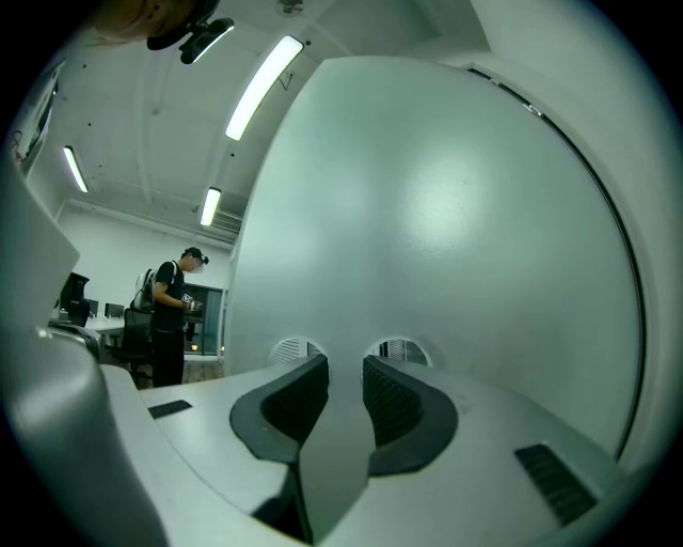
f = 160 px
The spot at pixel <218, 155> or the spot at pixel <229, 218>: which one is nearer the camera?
the spot at pixel <218, 155>
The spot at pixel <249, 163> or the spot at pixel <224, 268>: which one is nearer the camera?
the spot at pixel <249, 163>
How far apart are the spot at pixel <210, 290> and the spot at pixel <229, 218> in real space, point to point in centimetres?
approx. 187 cm
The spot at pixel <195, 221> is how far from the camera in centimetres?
approx. 299 cm
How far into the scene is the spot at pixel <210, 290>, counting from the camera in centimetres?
approx. 343 cm
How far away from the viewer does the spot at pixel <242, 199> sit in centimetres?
approx. 319 cm
